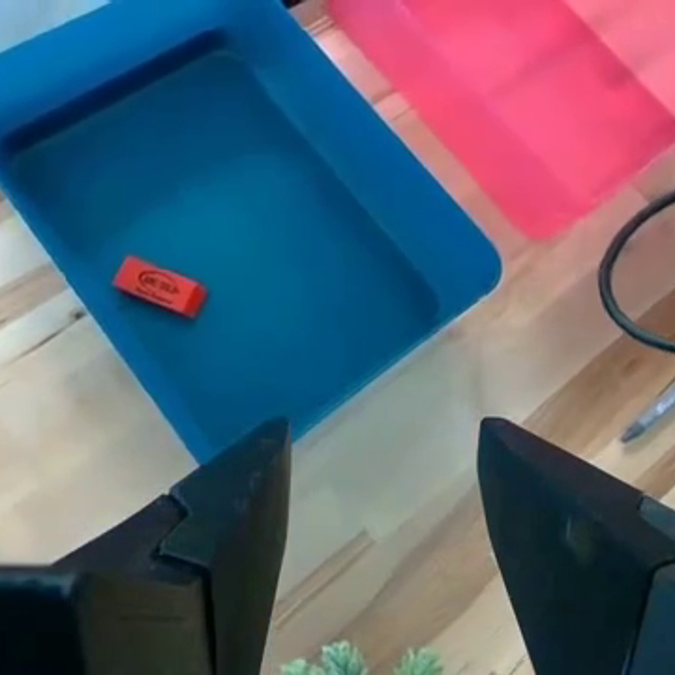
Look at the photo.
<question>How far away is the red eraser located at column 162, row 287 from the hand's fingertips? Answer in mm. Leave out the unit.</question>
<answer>268</answer>
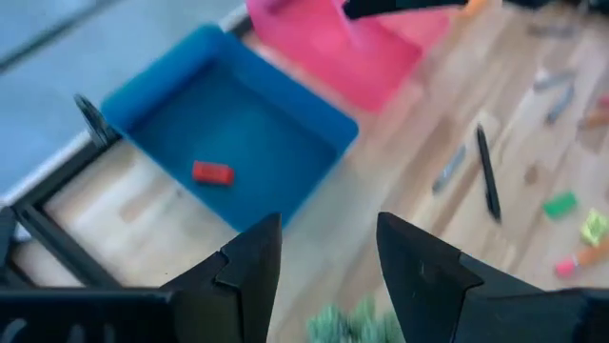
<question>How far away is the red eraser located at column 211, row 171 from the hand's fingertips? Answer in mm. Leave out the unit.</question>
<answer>311</answer>
